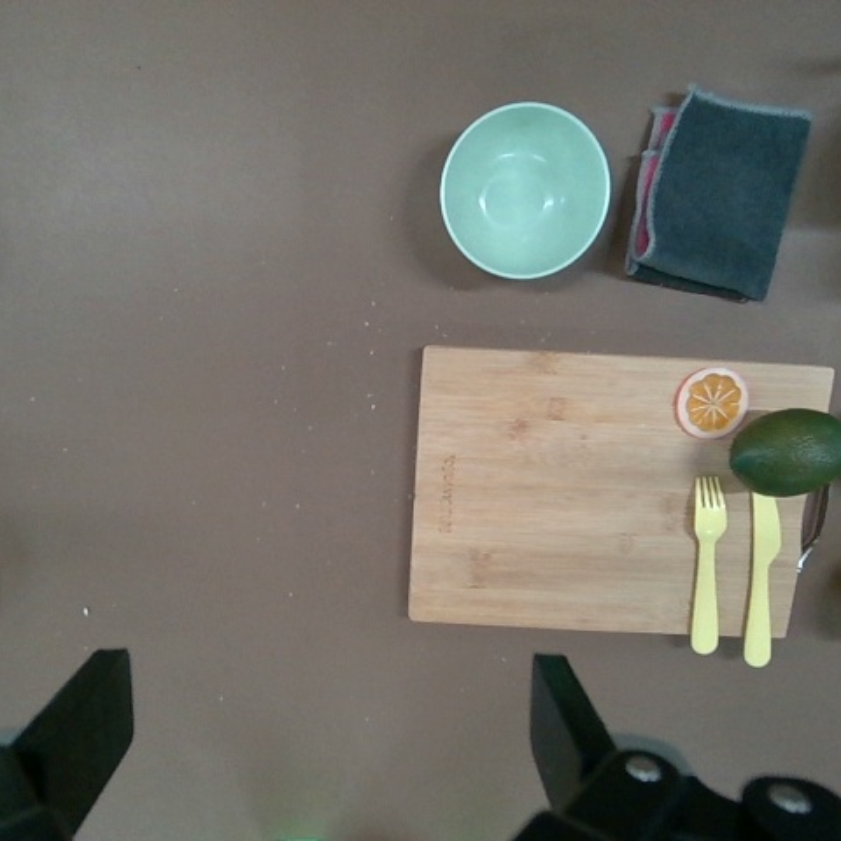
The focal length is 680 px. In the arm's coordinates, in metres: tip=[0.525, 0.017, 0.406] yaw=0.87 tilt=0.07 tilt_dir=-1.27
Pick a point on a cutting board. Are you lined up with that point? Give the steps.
Cutting board: pixel (559, 465)
Spot straight below the gripper: (383, 408)
Offset right in the picture ≈ 0.144 m
Offset up in the picture ≈ -0.046 m
Picture right, in the arm's axes = (cos(yaw), sin(yaw)) = (cos(0.87), sin(0.87)) = (0.645, 0.764)
Picture up, in the arm's axes = (-sin(yaw), cos(yaw)) = (-0.764, 0.645)
Move = offset right × picture right + offset up × picture up = 0.144 × (0.645, 0.764) + (-0.046) × (-0.764, 0.645) = (0.128, 0.080) m
New position = tip + move = (0.525, 0.017) + (0.128, 0.080) = (0.653, 0.097) m
Distance to move = √(0.128² + 0.080²) = 0.151 m
Lined up (within 0.02 m)? 0.151 ≥ 0.02, so no
